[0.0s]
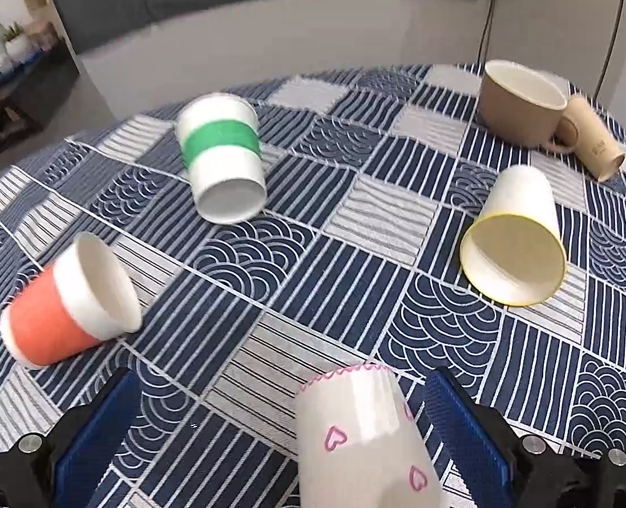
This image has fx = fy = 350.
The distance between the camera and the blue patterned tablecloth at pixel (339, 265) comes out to 25 cm.
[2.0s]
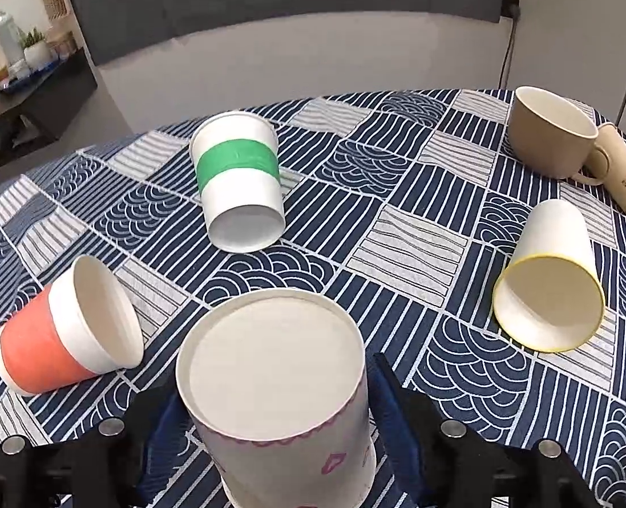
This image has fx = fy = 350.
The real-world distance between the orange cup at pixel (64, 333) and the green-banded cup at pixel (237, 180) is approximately 14 cm.
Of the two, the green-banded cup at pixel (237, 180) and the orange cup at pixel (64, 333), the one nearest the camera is the orange cup.
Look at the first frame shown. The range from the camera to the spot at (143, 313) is 23 cm.
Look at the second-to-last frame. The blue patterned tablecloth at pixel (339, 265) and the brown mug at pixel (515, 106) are 24 cm apart.
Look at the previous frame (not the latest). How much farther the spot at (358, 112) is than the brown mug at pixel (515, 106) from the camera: 8 cm.
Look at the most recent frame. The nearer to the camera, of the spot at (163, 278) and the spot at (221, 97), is the spot at (163, 278).
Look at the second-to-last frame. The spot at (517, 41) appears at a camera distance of 78 cm.
